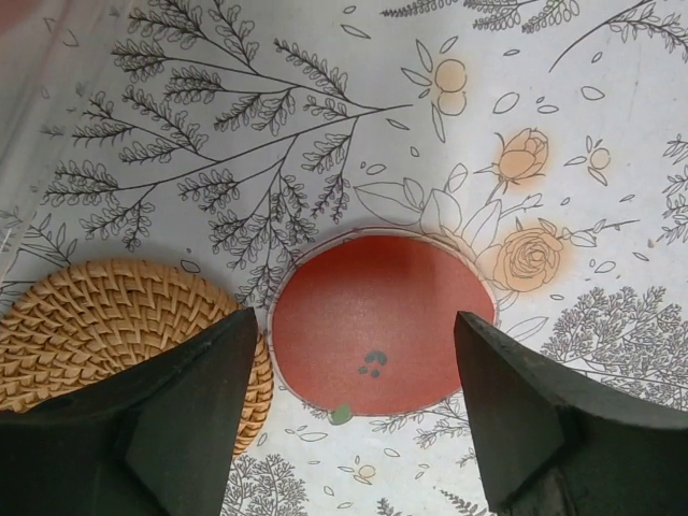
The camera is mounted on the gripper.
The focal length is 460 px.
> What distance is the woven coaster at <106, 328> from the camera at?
0.160 meters.
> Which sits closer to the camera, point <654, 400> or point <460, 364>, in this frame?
Point <460, 364>.
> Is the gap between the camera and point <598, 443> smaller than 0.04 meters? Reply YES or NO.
NO.
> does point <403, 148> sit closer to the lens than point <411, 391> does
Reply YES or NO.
YES.
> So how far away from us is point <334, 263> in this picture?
0.164 meters.
